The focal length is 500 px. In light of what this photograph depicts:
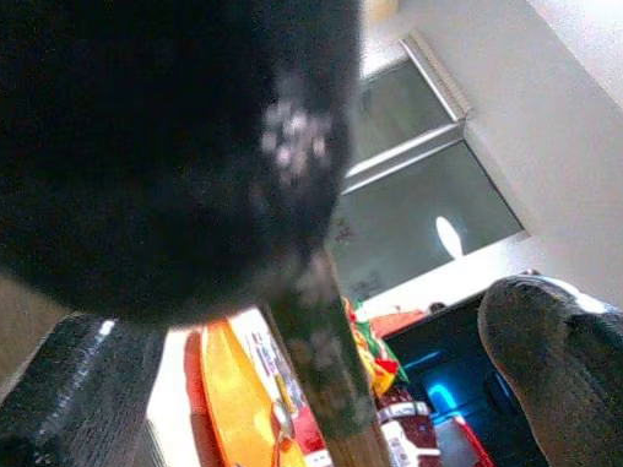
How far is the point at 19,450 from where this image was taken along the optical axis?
0.174ft

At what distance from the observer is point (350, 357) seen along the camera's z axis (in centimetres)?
7.3

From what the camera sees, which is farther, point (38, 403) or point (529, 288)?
point (529, 288)

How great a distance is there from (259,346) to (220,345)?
0.238 m

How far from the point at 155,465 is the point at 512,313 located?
227mm

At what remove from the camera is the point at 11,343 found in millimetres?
296

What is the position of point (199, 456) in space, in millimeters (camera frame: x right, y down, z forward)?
(-69, 136, 294)

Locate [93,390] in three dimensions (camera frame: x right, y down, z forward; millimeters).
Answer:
(-29, 21, 64)

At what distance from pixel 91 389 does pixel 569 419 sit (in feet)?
0.226

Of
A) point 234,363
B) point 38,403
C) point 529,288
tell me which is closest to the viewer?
point 38,403

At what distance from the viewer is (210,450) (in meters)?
0.312

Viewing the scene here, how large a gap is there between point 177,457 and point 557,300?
24.6 cm

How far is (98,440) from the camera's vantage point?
6.6 cm

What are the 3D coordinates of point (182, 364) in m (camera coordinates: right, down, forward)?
(-0.091, 0.092, 0.341)

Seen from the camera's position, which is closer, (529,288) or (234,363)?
(529,288)

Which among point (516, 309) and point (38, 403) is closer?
point (38, 403)

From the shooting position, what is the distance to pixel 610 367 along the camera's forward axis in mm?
68

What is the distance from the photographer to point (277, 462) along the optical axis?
0.438 meters

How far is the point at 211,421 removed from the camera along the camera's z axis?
0.329 metres

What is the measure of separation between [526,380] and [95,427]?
0.231 feet

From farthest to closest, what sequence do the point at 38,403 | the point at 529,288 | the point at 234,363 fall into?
1. the point at 234,363
2. the point at 529,288
3. the point at 38,403

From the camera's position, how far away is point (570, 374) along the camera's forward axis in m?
0.075
